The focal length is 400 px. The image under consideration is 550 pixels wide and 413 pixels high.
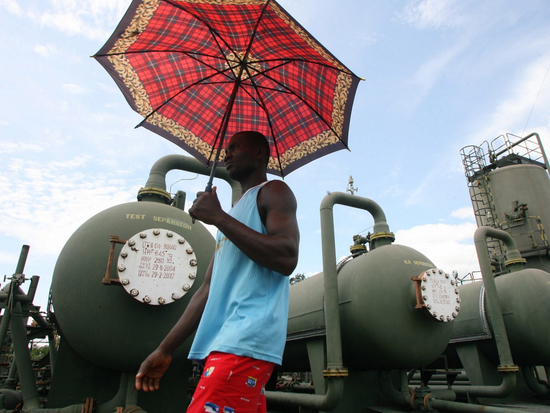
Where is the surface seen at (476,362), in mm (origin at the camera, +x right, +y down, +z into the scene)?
(3540, 2735, 6964)

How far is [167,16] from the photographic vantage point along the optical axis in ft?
7.97

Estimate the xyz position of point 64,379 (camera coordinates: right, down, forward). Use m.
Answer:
(-2.21, 1.82, 4.18)

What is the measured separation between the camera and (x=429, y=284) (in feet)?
17.0

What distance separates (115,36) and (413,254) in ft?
15.3

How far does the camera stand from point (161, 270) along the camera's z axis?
3.76 meters

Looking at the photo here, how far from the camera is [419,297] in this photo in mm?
5029

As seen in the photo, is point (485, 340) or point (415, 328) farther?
point (485, 340)

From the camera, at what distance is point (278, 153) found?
298 centimetres

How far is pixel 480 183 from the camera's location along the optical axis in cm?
1430

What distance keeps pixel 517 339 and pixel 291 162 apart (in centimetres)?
629

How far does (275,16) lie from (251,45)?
0.26m

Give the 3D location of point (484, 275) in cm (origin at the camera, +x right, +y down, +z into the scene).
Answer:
(355, 117, 673)

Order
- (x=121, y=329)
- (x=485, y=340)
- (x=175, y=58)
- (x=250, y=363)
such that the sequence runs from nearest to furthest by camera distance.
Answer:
(x=250, y=363), (x=175, y=58), (x=121, y=329), (x=485, y=340)

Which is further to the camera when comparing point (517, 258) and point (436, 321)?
point (517, 258)

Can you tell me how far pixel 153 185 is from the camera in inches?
194

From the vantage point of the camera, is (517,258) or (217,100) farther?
(517,258)

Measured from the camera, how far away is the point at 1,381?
9375 mm

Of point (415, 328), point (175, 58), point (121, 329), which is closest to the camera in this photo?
point (175, 58)

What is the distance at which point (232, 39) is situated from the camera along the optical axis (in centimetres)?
241

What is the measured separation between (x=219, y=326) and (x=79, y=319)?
9.05ft

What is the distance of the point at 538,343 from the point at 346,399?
147 inches

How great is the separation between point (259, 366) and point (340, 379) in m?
3.81
